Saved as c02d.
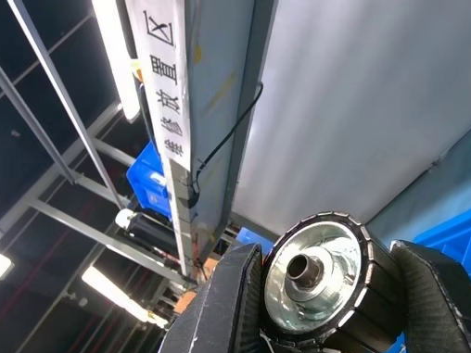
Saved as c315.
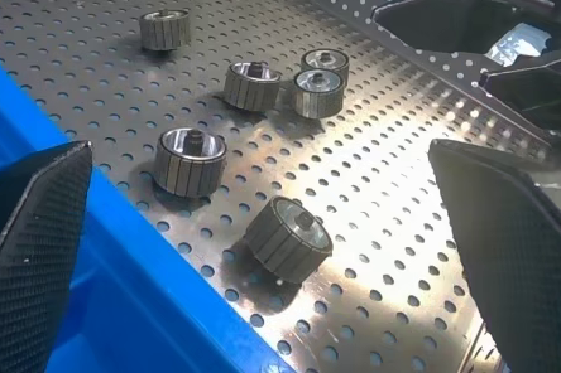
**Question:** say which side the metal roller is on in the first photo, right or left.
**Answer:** right

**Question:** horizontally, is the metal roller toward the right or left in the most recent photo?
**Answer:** left

